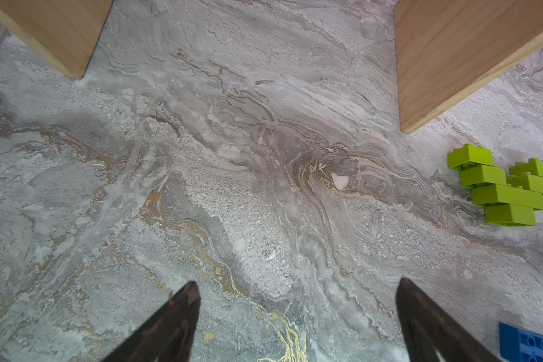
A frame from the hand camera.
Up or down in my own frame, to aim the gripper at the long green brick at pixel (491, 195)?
Down.
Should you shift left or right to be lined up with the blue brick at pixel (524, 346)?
Right.
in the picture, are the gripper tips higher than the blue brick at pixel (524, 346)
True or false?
True.
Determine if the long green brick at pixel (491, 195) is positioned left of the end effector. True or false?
False.
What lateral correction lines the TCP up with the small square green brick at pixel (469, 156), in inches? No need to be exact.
8in right.
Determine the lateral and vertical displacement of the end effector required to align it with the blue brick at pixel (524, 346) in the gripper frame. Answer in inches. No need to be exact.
9in right / 7in down.
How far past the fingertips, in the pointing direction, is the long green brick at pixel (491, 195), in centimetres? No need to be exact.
15cm.
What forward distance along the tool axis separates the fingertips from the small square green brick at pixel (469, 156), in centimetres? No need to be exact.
17cm.
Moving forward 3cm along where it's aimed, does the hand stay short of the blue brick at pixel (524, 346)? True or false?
True.
